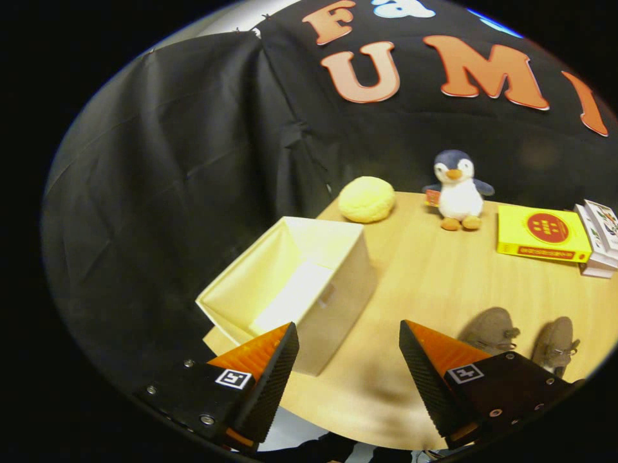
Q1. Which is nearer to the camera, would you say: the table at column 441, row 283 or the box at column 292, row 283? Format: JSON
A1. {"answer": "table"}

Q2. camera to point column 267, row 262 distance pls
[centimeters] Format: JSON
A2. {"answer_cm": 42.7}

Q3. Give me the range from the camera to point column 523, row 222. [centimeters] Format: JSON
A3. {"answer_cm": 30.6}

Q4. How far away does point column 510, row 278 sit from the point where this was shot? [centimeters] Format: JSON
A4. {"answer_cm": 26.9}

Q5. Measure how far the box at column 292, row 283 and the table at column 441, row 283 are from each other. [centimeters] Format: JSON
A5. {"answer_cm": 32.4}

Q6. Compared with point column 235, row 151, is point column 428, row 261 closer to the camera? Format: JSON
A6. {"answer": true}

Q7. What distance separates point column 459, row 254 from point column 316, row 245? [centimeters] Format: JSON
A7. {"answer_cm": 32.4}

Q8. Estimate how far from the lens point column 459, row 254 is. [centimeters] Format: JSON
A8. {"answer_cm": 38.1}

